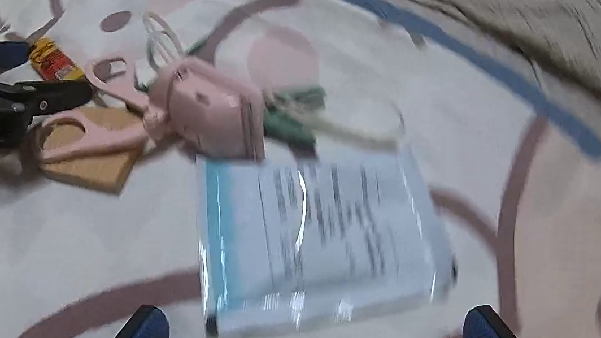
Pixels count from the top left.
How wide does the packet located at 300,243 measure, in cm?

6.2 centimeters

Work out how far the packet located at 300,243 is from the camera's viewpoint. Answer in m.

0.127 meters

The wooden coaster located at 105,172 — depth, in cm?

12.7 centimeters

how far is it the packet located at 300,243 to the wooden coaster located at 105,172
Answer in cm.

8.7 centimeters

